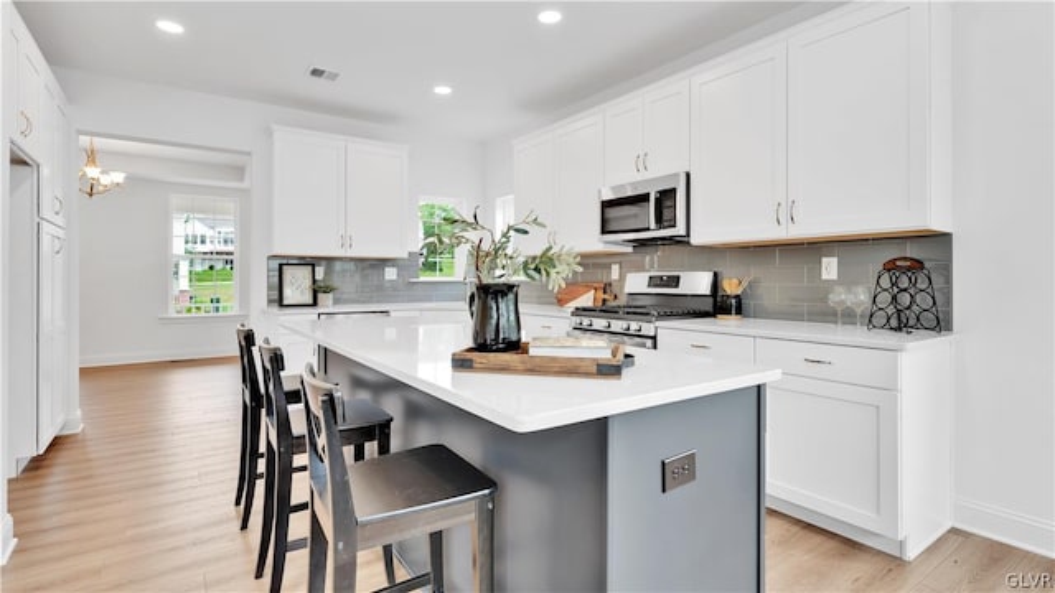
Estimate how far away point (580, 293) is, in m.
4.457
